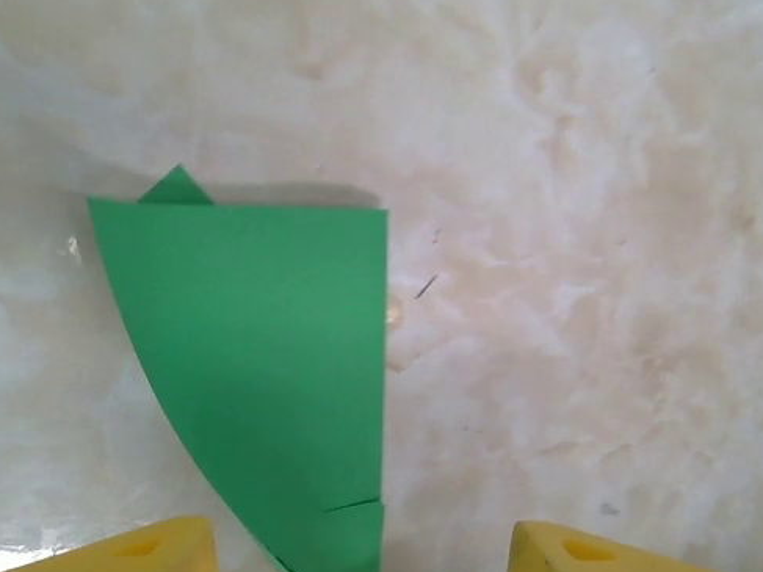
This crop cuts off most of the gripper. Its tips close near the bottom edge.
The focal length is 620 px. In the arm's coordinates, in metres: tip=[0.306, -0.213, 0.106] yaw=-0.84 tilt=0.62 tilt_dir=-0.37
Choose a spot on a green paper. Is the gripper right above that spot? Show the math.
Green paper: at (253, 309)
Spot straight below the gripper: (186, 394)
Offset right in the picture ~ 0.020 m
Offset up in the picture ~ 0.022 m
Picture right, in the arm's axes = (cos(yaw), sin(yaw)) = (cos(-0.84), sin(-0.84)) = (0.667, -0.745)
Picture up, in the arm's axes = (-sin(yaw), cos(yaw)) = (0.745, 0.667)
Move = offset right * picture right + offset up * picture up = 0.020 * (0.667, -0.745) + 0.022 * (0.745, 0.667) = (0.030, 0.000) m
Target = tip + move = (0.306, -0.213) + (0.030, 0.000) = (0.336, -0.213) m
Length of the move = sqrt(0.030**2 + 0.000**2) = 0.030 m
Lined up (within 0.02 m)? 0.030 >= 0.02, so no
